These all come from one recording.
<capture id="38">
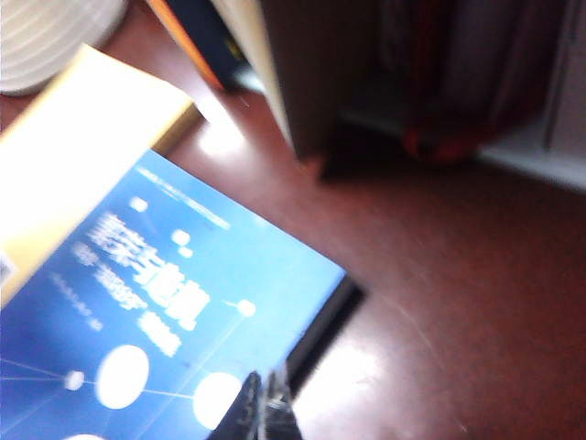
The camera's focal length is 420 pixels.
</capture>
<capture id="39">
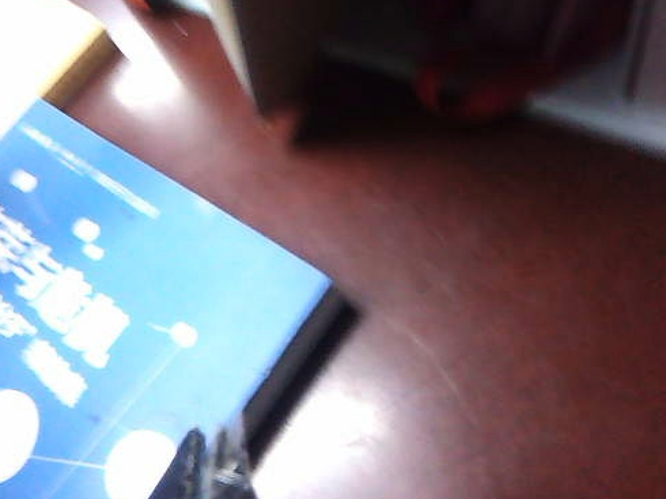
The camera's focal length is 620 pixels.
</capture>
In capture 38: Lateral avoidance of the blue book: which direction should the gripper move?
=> Right
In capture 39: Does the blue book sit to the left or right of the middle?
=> Left
